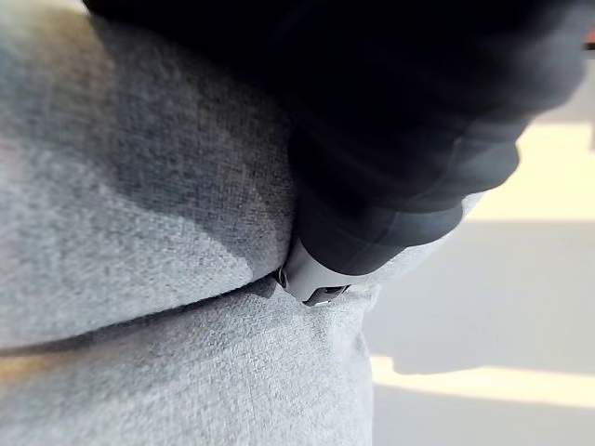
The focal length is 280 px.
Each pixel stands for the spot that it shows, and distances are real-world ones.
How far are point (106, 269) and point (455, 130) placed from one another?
0.092 m

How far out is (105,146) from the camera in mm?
66

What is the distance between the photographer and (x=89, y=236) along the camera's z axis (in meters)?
0.070

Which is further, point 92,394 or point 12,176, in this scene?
point 92,394

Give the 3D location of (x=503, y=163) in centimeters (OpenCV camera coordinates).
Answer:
(5.0, -1.7, 7.1)

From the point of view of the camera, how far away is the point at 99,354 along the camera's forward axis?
3.10 inches

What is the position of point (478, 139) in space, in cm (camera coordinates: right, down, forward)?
(4.1, -2.2, 6.8)

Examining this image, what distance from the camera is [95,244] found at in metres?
0.071

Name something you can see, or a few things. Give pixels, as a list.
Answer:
- grey fabric [166,279]

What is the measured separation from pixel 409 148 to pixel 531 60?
2.5cm

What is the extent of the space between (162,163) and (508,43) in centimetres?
7.2

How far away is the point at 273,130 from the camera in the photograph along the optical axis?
0.239 ft

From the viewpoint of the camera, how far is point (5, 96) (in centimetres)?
5.0

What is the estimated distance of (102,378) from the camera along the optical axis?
0.077 meters

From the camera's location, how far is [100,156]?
6.7 centimetres

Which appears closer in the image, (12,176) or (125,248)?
(12,176)
